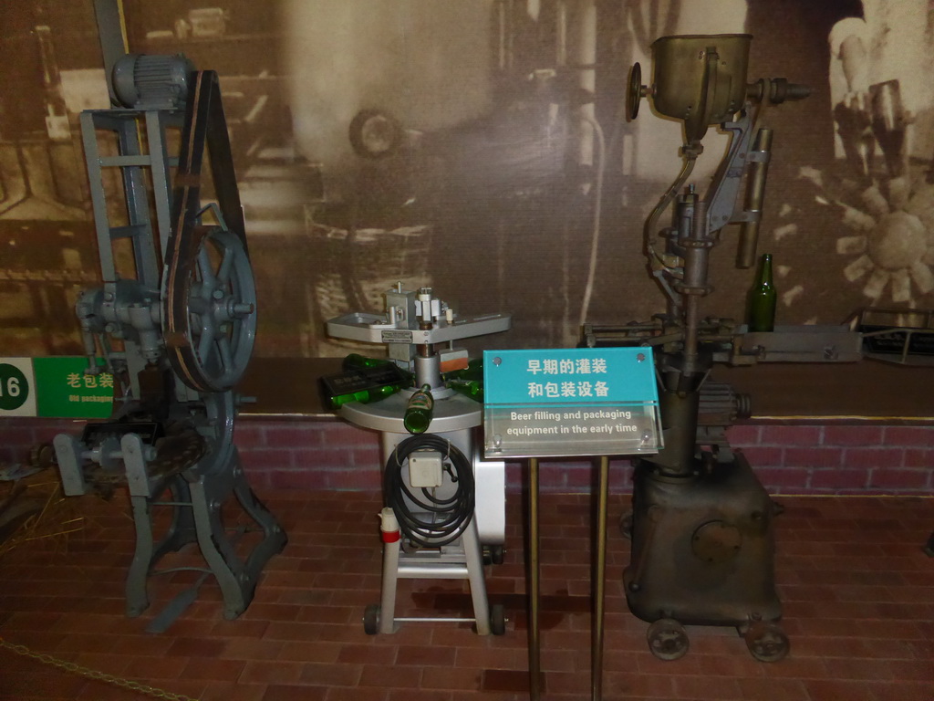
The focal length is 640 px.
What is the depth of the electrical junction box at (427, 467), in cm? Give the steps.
Edges: (425, 450), (425, 488)
Actual size ≈ 13.0 cm
Size in pixels = 488 − 450 = 38 px
Distance from the camera = focal length × actual size / size in pixels = 640 × 13.0 / 38 = 218.9 cm
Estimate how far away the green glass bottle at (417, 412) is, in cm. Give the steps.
Edges: (427, 384), (413, 434)
Actual size ≈ 16.7 cm
Size in pixels = √((427 − 413)² + (434 − 384)²) = 52 px
Distance from the camera = focal length × actual size / size in pixels = 640 × 16.7 / 52 = 205.5 cm
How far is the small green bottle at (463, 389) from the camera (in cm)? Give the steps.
Edges: (447, 382), (483, 399)
Actual size ≈ 15.0 cm
Size in pixels = √((483 − 447)² + (399 − 382)²) = 40 px
Distance from the camera = focal length × actual size / size in pixels = 640 × 15.0 / 40 = 240.0 cm
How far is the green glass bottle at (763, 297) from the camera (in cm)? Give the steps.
Edges: (762, 254), (762, 332)
Actual size ≈ 37.3 cm
Size in pixels = 332 − 254 = 78 px
Distance from the camera = focal length × actual size / size in pixels = 640 × 37.3 / 78 = 306.1 cm
